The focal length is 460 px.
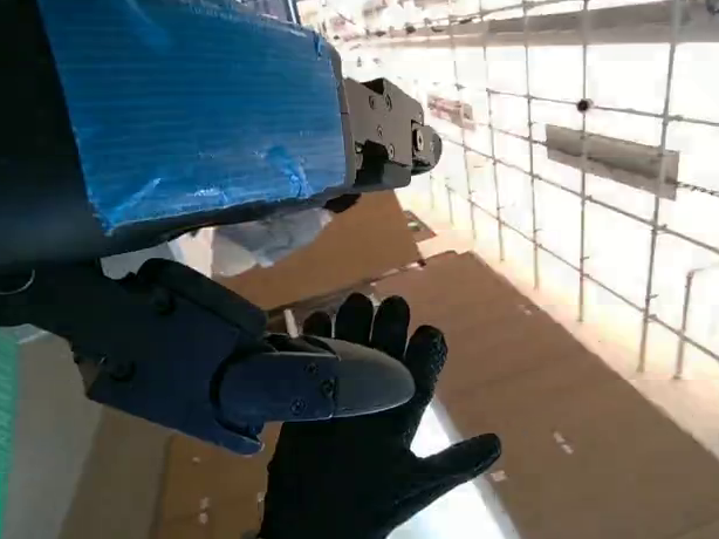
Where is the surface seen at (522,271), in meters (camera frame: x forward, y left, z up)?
(3.775, -1.339, -0.015)

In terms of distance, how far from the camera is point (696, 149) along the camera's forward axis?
2321mm

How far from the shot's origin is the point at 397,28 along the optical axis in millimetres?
4672

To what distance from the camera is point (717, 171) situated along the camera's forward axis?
2.27 meters

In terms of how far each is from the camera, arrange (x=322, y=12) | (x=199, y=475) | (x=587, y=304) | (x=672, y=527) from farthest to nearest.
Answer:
(x=322, y=12)
(x=587, y=304)
(x=199, y=475)
(x=672, y=527)

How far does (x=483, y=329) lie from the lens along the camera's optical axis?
2.97 metres

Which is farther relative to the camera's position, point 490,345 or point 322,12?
point 322,12

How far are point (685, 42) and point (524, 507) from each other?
225.2 cm

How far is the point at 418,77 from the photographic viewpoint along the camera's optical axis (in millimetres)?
4695

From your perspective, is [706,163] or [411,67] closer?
[706,163]

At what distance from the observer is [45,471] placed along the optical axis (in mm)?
1497

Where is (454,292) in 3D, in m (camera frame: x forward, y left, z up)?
(3.381, -0.700, -0.168)

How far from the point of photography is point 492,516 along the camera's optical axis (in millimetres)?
1949

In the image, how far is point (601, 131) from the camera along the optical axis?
2.83 meters

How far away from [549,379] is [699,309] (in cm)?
91.0

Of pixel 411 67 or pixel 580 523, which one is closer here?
pixel 580 523

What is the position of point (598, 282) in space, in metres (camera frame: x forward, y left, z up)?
(3.176, -1.655, -0.093)

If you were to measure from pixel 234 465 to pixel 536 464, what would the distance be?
1.52 m

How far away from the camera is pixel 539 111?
3291 millimetres

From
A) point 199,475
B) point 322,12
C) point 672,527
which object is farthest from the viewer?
point 322,12

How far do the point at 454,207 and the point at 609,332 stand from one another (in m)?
2.21

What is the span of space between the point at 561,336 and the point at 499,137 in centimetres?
183.5

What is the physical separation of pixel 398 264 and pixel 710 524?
8.392ft
